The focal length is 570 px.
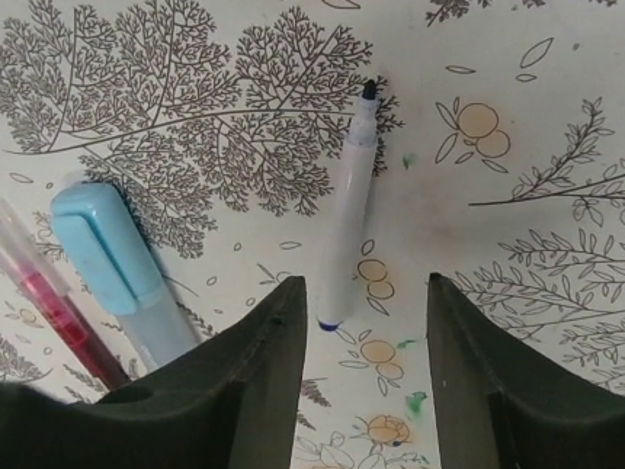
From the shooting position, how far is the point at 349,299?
0.191 metres

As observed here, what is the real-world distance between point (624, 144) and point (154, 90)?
0.420ft

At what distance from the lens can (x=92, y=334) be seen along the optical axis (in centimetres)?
24.8

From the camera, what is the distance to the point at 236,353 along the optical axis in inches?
3.77

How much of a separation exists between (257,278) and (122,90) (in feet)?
0.240

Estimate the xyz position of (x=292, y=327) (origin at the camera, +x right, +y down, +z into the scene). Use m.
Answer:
(-0.004, 0.019, 0.120)

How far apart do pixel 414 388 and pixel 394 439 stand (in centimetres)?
3.3

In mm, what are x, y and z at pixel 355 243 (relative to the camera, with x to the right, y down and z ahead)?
(13, 3, 176)

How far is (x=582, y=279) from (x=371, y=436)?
0.374 ft

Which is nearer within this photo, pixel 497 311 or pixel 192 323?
pixel 497 311

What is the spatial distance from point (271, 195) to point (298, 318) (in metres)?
0.057

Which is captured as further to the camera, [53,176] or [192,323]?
[192,323]

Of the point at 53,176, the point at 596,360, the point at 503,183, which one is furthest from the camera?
the point at 53,176

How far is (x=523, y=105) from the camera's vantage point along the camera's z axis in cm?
13.4

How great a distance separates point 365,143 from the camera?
0.148m

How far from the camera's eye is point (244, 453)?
7.9cm

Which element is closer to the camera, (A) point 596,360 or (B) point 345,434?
(A) point 596,360

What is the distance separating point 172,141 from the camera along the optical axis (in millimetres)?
177

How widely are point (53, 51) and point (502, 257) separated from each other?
0.473 ft

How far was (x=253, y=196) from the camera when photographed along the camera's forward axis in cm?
17.9

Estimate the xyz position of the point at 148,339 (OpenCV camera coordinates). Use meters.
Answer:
(-0.059, 0.038, 0.216)

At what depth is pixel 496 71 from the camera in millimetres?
132

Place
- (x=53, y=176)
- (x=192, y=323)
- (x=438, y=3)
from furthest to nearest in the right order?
1. (x=192, y=323)
2. (x=53, y=176)
3. (x=438, y=3)
